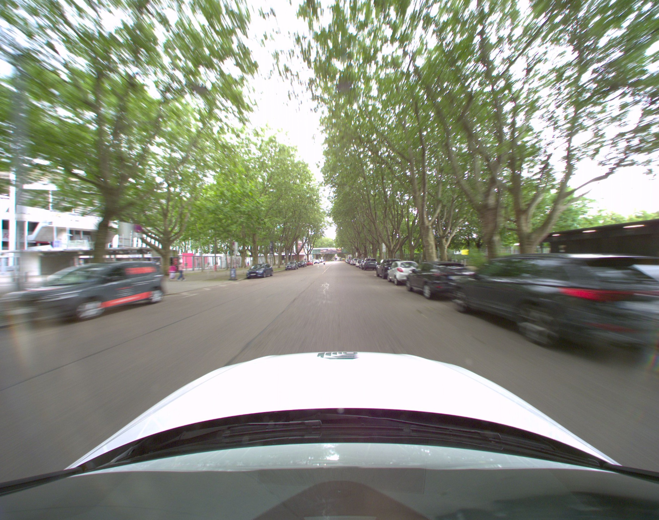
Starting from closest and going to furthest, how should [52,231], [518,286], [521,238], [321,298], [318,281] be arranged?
[518,286] < [321,298] < [318,281] < [521,238] < [52,231]

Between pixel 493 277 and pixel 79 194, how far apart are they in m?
28.4

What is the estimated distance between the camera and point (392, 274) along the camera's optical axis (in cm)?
1608

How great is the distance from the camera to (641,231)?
17.0 meters

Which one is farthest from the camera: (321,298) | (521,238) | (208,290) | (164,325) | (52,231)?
(52,231)

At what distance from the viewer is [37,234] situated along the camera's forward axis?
192ft

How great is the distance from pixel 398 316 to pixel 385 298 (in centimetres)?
345

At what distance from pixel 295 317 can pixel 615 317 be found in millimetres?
6046

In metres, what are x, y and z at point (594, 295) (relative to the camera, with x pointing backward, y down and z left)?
(-3.70, 0.55, -3.90)

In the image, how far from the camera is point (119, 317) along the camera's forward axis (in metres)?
7.77

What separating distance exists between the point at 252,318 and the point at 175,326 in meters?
1.89

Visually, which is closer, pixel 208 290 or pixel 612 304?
pixel 612 304

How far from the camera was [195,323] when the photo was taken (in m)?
6.53

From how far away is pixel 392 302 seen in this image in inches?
348

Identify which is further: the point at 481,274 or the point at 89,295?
the point at 89,295

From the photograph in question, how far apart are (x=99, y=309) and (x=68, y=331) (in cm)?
176

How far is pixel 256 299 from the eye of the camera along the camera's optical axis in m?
9.98

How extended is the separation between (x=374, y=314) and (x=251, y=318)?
344cm

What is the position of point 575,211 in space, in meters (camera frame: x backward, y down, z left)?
(-31.17, -5.91, -30.48)

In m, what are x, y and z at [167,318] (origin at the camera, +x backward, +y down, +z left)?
(-7.30, 1.74, 4.93)

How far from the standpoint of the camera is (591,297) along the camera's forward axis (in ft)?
12.2

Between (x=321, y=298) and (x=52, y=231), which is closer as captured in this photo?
(x=321, y=298)

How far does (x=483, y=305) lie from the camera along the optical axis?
19.8 feet
